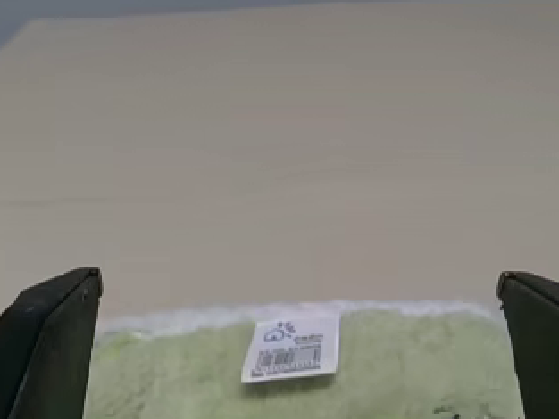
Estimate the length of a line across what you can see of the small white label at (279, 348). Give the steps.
Physical size: about 2.5 cm
Edges: (247, 352), (337, 342)
Size in pixels = sqrt((337 - 247)^2 + (352 - 342)^2) = 91 px
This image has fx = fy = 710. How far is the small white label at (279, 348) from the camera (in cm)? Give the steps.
Depth = focal length * physical size / size in pixels = 710 * 2.5 / 91 = 19.5 cm
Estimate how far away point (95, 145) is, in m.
0.500
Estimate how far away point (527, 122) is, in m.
0.490
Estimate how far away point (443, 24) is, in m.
0.775
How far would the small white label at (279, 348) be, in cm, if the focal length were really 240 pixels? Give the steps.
Depth = focal length * physical size / size in pixels = 240 * 2.5 / 91 = 6.6 cm
